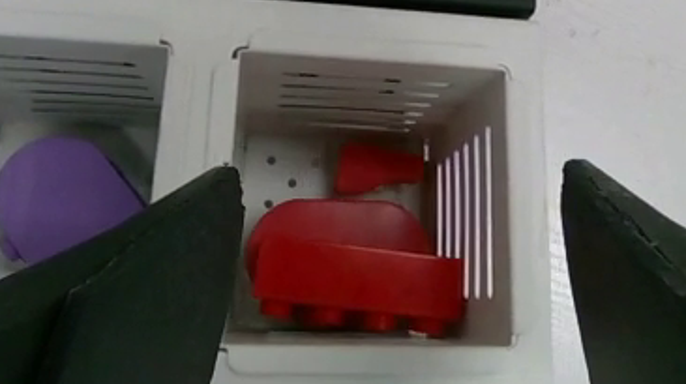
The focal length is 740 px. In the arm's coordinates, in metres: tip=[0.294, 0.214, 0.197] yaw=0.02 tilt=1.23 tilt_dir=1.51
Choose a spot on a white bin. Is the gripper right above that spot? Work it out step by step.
White bin: pixel (387, 369)
Where the gripper would land: (352, 241)
Gap right in the picture ≈ 0.005 m
Gap up in the picture ≈ -0.036 m
Picture right, in the arm's axes = (cos(yaw), sin(yaw)) = (cos(0.02), sin(0.02)) = (1.000, 0.020)
Picture up, in the arm's axes = (-sin(yaw), cos(yaw)) = (-0.020, 1.000)
Move = gap right · picture right + gap up · picture up = 0.005 · (1.000, 0.020) + (-0.036) · (-0.020, 1.000) = (0.006, -0.036) m
Target = tip + move = (0.294, 0.214) + (0.006, -0.036) = (0.300, 0.178) m
Length of the move = √(0.006² + (-0.036)²) = 0.036 m
Lined up (within 0.02 m)? 0.036 ≥ 0.02, so no
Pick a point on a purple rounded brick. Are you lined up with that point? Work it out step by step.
Purple rounded brick: pixel (58, 192)
Where the gripper would land: (352, 241)
Gap right in the picture ≈ -0.094 m
Gap up in the picture ≈ 0.018 m
Picture right, in the arm's axes = (cos(yaw), sin(yaw)) = (cos(0.02), sin(0.02)) = (1.000, 0.020)
Picture up, in the arm's axes = (-sin(yaw), cos(yaw)) = (-0.020, 1.000)
Move = gap right · picture right + gap up · picture up = -0.094 · (1.000, 0.020) + 0.018 · (-0.020, 1.000) = (-0.094, 0.016) m
Target = tip + move = (0.294, 0.214) + (-0.094, 0.016) = (0.200, 0.230) m
Length of the move = √((-0.094)² + 0.016²) = 0.095 m
Lined up (within 0.02 m)? 0.095 ≥ 0.02, so no
